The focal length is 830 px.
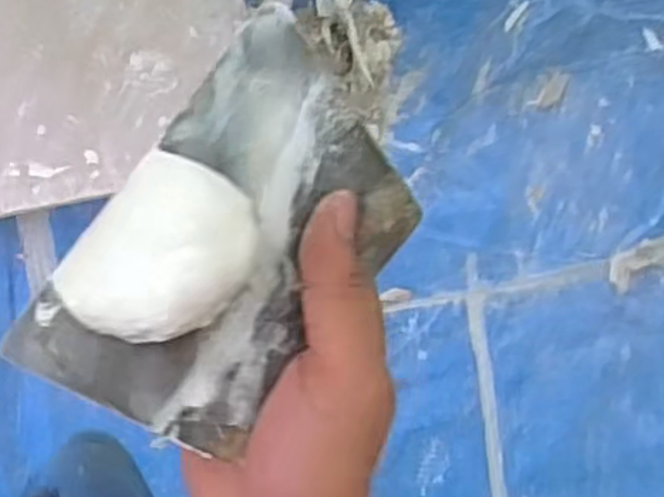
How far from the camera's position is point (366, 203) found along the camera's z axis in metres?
0.32

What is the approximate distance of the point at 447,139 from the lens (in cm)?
169.2

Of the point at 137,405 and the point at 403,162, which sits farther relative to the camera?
the point at 403,162

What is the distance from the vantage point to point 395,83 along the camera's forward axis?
1.67 meters

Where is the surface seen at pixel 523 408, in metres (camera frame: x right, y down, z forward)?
(0.332, 0.300, 1.668)

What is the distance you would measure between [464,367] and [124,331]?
56.23 inches

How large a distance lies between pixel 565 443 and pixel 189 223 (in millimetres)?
1547

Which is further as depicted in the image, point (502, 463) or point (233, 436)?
point (502, 463)

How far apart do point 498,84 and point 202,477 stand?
150.8 centimetres

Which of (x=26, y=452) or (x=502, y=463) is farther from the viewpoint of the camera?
(x=502, y=463)

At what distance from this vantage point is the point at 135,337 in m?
0.27

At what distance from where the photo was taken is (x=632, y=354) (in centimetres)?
179.7

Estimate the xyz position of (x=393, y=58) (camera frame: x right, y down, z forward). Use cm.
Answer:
(9.0, -34.1, 166.9)

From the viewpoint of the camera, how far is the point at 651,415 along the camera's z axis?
5.796 feet

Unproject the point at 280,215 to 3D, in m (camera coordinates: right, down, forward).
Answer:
(-0.020, -0.011, 0.301)

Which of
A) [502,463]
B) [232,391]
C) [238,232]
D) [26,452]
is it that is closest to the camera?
[238,232]

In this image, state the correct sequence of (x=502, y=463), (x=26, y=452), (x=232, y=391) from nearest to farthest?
(x=232, y=391) < (x=26, y=452) < (x=502, y=463)

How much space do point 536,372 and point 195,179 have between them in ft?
4.92

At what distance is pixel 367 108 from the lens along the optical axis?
1.61 metres

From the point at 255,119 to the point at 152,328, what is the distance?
81 mm

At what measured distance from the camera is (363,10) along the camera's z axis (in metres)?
1.64

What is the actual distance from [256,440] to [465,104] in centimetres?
147.1

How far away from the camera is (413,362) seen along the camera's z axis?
155.6cm
